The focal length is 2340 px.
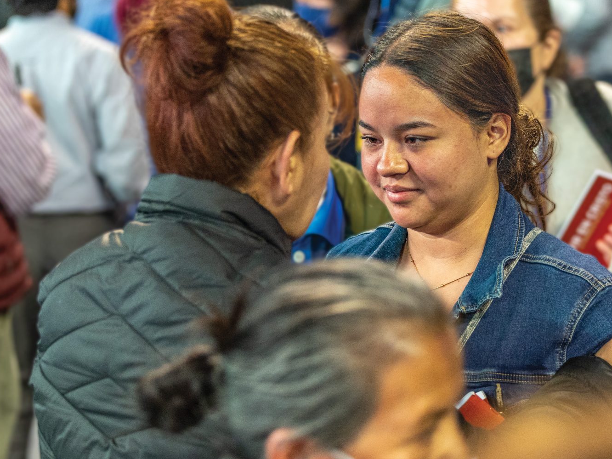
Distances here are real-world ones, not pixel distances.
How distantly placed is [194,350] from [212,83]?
1064 millimetres

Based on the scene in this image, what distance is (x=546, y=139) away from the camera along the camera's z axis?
5.87 meters

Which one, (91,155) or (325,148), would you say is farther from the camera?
(91,155)

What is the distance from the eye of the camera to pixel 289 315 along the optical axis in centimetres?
230

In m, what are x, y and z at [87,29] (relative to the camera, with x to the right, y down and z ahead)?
(-0.93, -0.85, 9.93)

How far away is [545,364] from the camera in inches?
144

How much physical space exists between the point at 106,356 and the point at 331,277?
1.06 meters

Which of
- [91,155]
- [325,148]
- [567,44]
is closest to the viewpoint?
[325,148]

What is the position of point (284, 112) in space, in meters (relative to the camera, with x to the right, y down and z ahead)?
(-0.03, -0.19, 3.73)

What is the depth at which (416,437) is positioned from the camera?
2.28 meters

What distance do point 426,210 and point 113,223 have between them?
4.40m

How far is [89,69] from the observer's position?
771cm

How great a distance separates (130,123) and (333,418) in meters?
5.65

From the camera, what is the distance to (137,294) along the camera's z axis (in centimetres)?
337

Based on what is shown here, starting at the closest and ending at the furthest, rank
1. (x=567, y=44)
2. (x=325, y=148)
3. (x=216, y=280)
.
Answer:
(x=216, y=280) → (x=325, y=148) → (x=567, y=44)

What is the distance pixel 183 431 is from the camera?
2649mm

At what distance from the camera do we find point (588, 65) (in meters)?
12.7

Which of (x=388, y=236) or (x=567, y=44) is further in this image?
(x=567, y=44)

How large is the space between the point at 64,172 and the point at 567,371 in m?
4.45

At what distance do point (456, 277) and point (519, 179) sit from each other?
298 millimetres

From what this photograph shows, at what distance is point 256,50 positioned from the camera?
3.72 meters

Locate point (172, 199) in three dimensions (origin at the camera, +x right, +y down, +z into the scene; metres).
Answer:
(-0.20, -0.05, 3.58)

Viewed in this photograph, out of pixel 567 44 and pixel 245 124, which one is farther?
pixel 567 44
